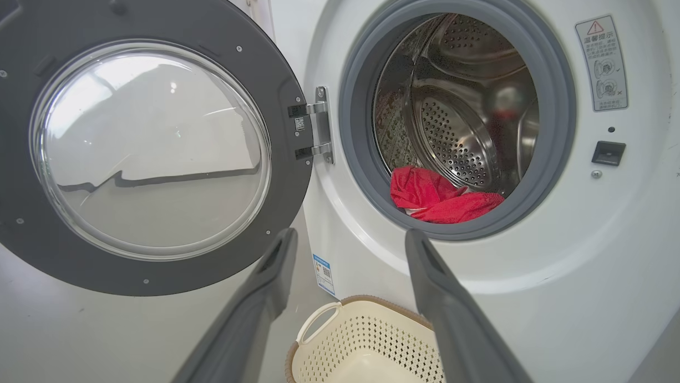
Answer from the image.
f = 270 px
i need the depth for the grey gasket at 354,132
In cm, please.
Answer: 48.8
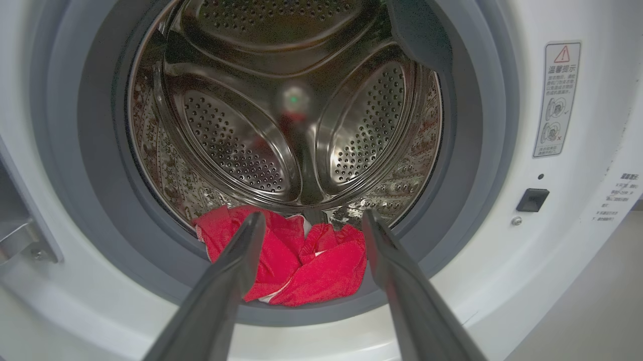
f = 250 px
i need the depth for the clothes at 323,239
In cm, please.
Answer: 30.0
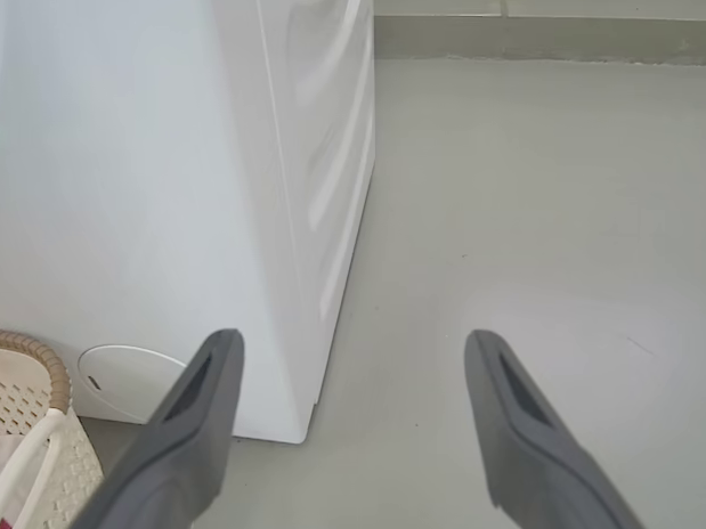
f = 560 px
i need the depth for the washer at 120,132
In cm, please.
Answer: 25.5
